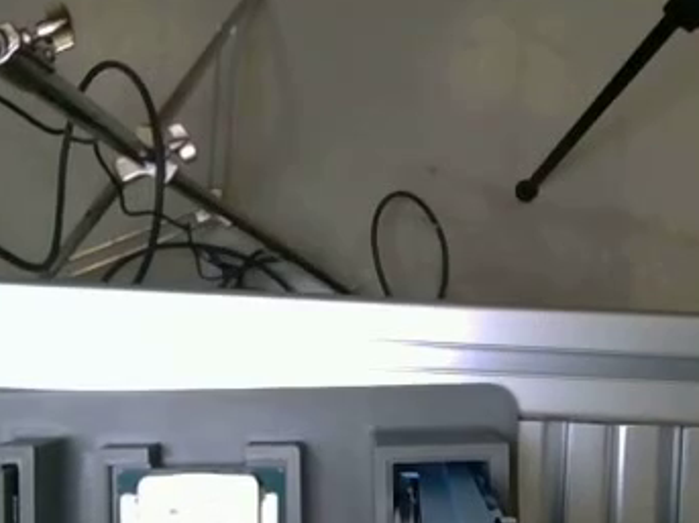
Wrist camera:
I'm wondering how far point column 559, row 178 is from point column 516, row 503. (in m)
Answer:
0.917 m.
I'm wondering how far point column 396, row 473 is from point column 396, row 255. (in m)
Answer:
0.884 m.
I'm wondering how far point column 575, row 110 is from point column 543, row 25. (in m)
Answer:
0.131 m.
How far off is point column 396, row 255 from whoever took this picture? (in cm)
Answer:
111.0 cm.
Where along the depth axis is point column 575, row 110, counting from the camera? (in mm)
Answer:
1134 mm.
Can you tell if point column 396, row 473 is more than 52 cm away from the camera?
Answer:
No.
